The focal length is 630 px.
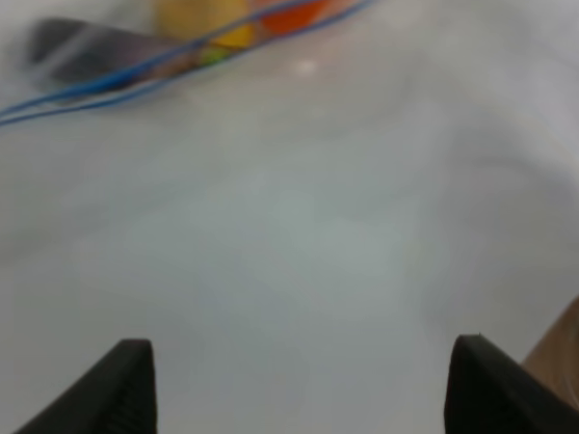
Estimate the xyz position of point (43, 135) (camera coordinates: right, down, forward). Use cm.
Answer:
(-17.2, -5.7, 44.3)

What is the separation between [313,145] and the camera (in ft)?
1.487

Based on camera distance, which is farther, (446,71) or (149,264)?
(446,71)

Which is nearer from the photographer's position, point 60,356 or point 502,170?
point 60,356

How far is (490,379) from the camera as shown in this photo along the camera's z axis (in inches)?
4.00

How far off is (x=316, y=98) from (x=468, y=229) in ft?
0.486

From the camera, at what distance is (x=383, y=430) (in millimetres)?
355

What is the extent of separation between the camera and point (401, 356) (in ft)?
1.236

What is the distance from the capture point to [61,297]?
1.255 ft

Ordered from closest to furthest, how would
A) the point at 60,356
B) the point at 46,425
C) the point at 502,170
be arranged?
the point at 46,425 < the point at 60,356 < the point at 502,170

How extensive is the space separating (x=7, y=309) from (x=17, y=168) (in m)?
0.103

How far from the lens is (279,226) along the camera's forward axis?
417mm

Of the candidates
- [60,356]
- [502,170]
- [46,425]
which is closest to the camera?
[46,425]

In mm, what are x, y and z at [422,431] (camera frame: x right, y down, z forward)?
(75, 121, 355)

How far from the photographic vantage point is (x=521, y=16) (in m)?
0.533

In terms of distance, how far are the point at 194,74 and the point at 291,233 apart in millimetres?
153

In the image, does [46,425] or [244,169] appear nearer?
[46,425]

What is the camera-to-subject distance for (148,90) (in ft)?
1.535

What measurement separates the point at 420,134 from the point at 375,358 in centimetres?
17.8

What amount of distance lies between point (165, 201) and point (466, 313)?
207 millimetres

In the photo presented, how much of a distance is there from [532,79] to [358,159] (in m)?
0.163

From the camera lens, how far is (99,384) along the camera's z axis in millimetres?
100

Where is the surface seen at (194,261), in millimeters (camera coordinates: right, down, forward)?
(-60, 28, 400)
